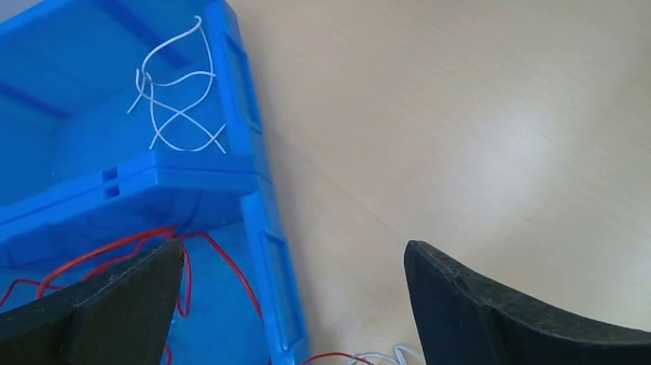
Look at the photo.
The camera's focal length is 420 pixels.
Prompt: to reach the larger blue two-part bin located at (29,150) do the jaws go right? Yes or no?
Response: No.

Prompt: What's the approach distance from the fingertips to the larger blue two-part bin located at (29,150), in inches?
Response: 7.6in.

